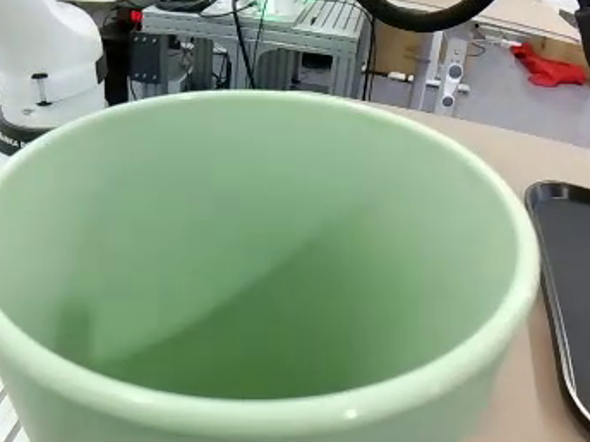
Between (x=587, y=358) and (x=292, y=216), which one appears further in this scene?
(x=587, y=358)

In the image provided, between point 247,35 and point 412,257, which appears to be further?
point 247,35

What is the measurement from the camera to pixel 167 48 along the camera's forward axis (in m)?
1.727

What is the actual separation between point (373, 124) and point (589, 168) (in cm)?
65.7

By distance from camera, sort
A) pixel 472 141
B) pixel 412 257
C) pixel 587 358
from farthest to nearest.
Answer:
pixel 472 141, pixel 587 358, pixel 412 257

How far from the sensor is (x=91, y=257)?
11.3cm

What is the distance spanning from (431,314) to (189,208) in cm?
5.2

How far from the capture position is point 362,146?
116mm

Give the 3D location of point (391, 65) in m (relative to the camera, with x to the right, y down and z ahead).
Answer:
(0.508, -0.800, 3.113)

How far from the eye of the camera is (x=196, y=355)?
0.139 metres

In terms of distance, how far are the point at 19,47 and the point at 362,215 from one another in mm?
502

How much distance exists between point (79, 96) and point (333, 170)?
513 millimetres

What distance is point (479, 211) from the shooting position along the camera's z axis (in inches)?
3.82

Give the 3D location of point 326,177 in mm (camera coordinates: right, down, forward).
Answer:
(6, -9, 121)

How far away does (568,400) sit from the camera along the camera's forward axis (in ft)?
1.200

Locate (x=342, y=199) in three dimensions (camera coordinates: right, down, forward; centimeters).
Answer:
(0.9, -0.4, 12.1)

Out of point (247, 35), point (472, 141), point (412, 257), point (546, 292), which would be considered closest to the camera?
point (412, 257)

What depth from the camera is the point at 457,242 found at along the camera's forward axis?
10.3 cm

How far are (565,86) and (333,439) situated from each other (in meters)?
4.430

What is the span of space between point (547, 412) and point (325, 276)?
29.9 cm

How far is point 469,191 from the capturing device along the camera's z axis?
0.325 ft

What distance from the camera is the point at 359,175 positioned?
0.386ft

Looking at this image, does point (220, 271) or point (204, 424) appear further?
point (220, 271)
